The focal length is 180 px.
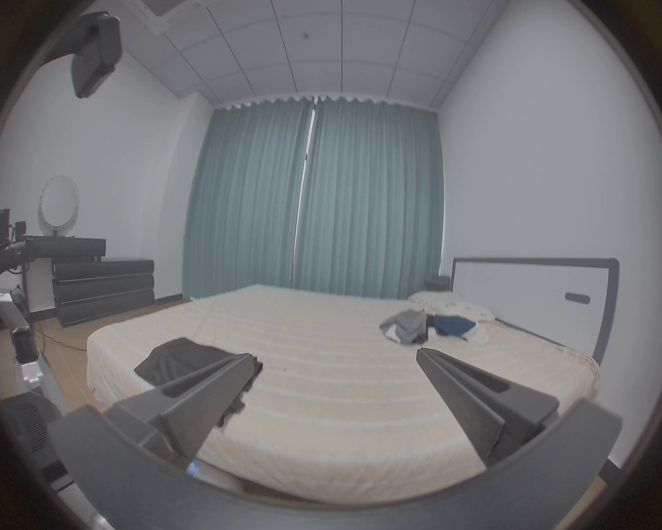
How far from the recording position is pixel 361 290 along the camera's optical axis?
1.924 metres

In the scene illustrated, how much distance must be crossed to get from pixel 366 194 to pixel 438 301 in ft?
4.335

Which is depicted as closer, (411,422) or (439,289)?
(411,422)

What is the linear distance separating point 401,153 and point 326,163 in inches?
36.04

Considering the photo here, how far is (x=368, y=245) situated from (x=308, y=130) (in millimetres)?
1613

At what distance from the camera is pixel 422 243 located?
6.206 ft

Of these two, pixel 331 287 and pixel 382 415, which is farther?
pixel 331 287

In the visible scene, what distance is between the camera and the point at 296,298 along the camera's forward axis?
1374mm

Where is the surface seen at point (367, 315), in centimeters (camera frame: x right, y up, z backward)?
(23.0, -31.7, -109.9)

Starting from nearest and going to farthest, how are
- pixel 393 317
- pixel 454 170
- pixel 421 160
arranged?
pixel 393 317 → pixel 454 170 → pixel 421 160

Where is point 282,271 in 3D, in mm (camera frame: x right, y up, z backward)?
(-536, -62, -1957)

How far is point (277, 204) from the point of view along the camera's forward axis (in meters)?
1.933

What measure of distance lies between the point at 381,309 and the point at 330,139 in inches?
77.40

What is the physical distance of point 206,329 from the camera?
61.7 centimetres

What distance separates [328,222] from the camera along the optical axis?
191.5 centimetres

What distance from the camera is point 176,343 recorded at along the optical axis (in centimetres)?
43.4

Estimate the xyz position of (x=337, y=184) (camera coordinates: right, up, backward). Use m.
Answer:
(0.069, 0.909, -1.895)

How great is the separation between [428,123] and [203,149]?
3.173 metres

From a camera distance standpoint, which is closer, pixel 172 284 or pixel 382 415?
pixel 382 415

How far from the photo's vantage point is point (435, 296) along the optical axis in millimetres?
1331

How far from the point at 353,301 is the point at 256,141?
7.415 ft

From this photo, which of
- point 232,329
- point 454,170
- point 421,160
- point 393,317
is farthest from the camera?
point 421,160

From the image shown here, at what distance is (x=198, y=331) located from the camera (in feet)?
1.892
